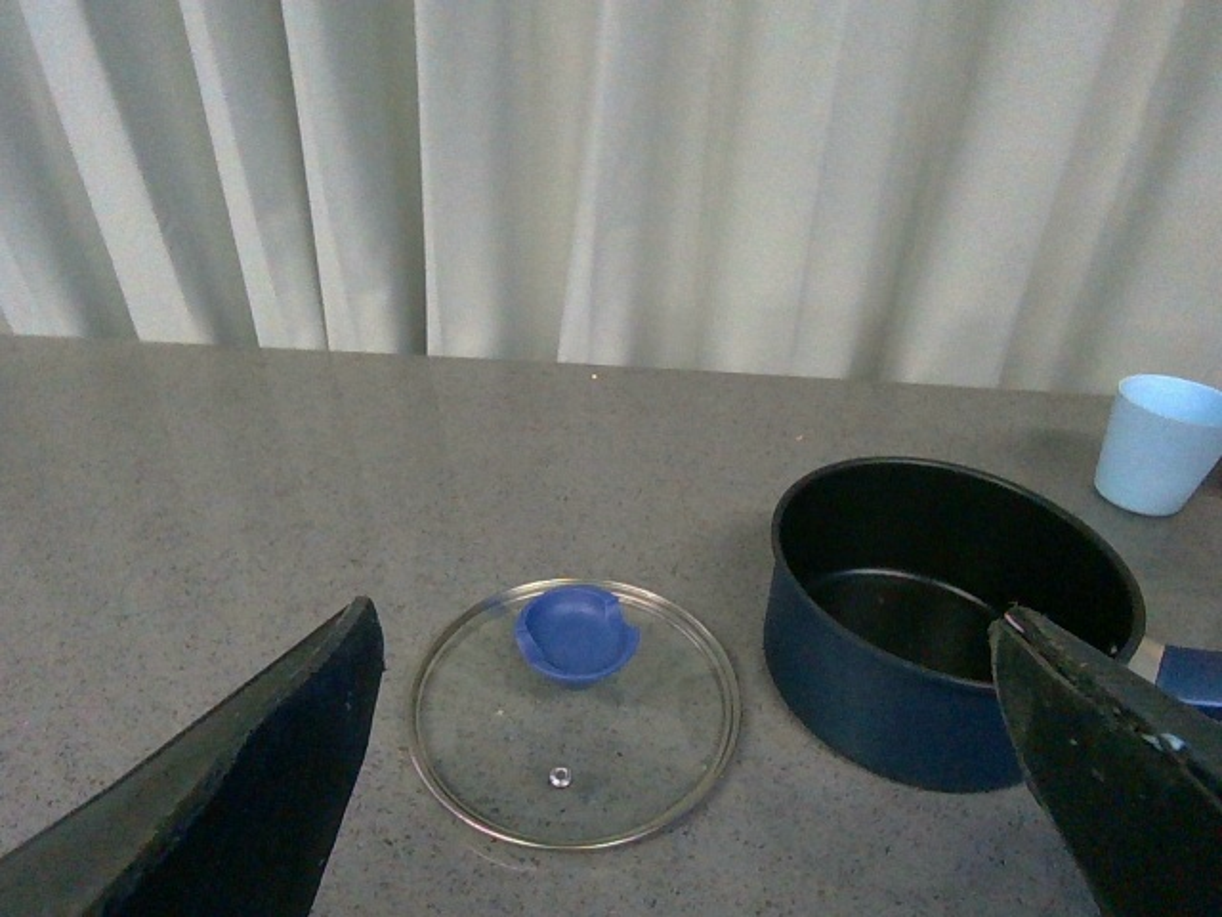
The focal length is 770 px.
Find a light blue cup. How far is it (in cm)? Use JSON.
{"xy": [1165, 428], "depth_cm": 51.1}
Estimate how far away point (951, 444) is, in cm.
62.7
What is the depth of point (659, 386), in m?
0.71
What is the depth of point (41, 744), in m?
0.36
